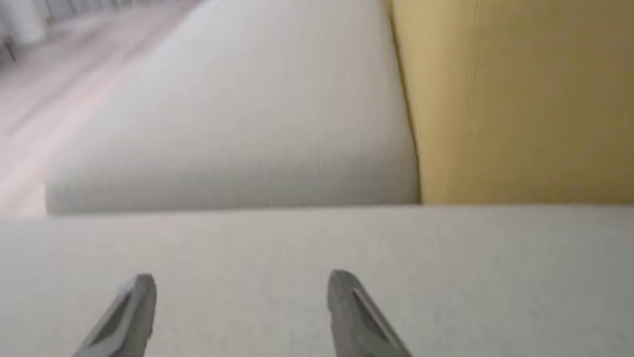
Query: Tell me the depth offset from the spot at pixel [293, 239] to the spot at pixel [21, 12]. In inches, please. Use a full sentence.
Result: From the camera, the spot at pixel [21, 12] is more distant than the spot at pixel [293, 239] by 99 inches.
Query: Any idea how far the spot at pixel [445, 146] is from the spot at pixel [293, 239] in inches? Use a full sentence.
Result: The real-world distance between the spot at pixel [445, 146] and the spot at pixel [293, 239] is approximately 9 inches.
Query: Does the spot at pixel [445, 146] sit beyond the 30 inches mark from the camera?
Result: no
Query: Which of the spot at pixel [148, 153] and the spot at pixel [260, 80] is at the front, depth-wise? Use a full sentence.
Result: In this photo, of the spot at pixel [148, 153] and the spot at pixel [260, 80], the one closer to the camera is the spot at pixel [148, 153].
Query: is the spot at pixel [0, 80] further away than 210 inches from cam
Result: no
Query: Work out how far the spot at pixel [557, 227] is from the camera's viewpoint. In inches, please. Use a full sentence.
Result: The estimated depth of the spot at pixel [557, 227] from the camera is 15 inches.
